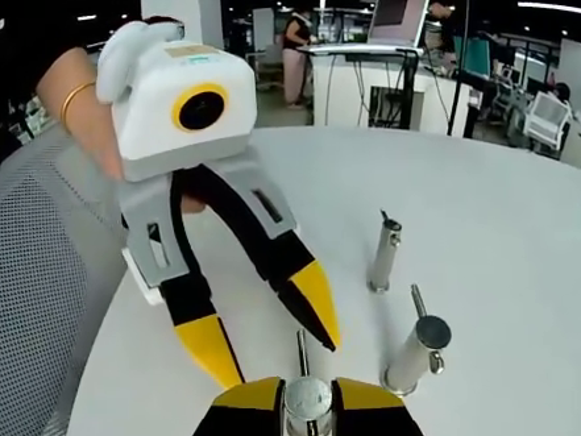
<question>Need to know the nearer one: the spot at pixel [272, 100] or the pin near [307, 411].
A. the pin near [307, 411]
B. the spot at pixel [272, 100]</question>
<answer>A</answer>
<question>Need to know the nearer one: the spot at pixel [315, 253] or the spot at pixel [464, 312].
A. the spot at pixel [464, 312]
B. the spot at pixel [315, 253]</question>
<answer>A</answer>
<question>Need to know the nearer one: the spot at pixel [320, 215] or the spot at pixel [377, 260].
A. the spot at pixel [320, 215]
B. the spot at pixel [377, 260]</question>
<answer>B</answer>
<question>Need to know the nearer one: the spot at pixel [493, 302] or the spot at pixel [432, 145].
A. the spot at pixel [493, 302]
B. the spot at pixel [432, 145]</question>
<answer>A</answer>
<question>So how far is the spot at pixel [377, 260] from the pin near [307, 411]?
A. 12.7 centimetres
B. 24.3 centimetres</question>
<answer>A</answer>
